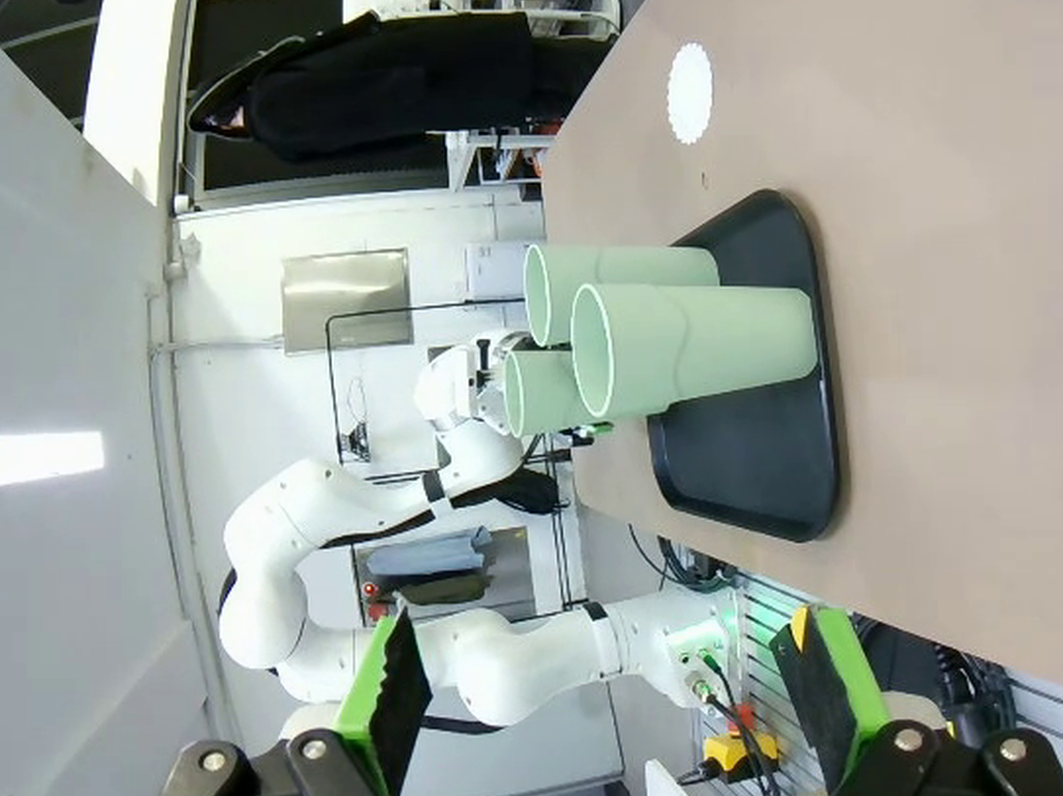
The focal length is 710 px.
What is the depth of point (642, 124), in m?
0.729
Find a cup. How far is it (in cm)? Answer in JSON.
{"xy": [656, 348], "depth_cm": 42.9}
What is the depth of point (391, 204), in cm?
425.3
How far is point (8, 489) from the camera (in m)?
1.886
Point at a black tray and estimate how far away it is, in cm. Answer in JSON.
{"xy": [742, 459], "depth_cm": 61.1}
